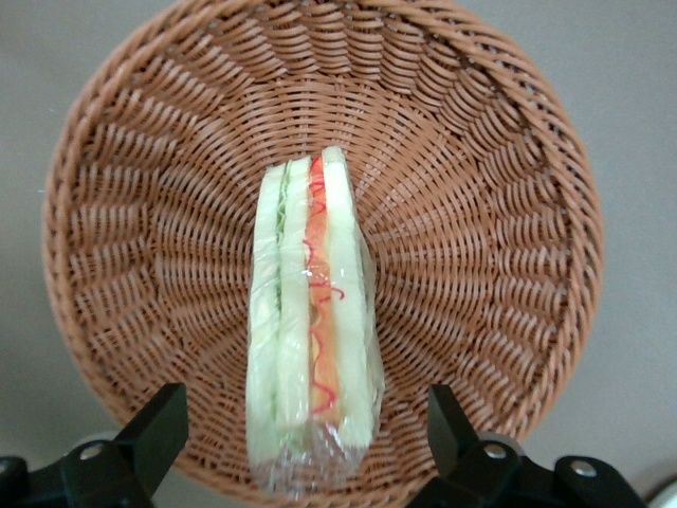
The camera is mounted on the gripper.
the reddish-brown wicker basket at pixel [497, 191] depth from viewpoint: 0.233 m.
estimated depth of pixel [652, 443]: 0.278 m.
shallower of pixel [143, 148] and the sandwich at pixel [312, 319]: The sandwich at pixel [312, 319].
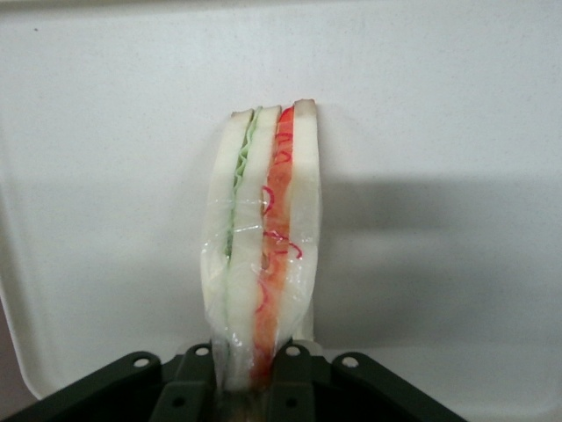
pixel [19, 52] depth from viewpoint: 0.191 m.
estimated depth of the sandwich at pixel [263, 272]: 0.133 m.
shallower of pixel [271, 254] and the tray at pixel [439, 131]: Pixel [271, 254].
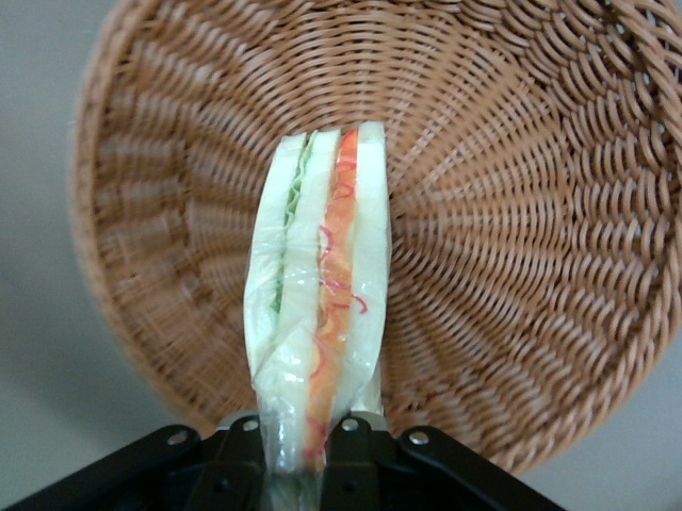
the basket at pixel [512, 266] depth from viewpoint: 0.222 m.
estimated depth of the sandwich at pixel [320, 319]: 0.135 m.
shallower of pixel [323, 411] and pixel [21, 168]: Pixel [323, 411].
